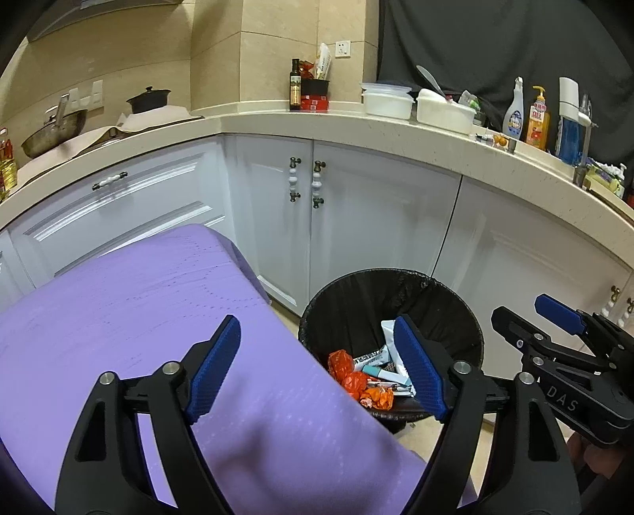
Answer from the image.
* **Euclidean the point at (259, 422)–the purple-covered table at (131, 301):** 21.6 cm
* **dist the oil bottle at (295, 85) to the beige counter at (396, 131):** 68.2 cm
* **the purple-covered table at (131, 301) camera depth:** 23.3 cm
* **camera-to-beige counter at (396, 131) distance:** 37.0 cm
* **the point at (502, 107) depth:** 59.6 cm
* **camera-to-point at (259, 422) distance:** 14.9 cm
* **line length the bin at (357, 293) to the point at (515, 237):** 30.9 cm
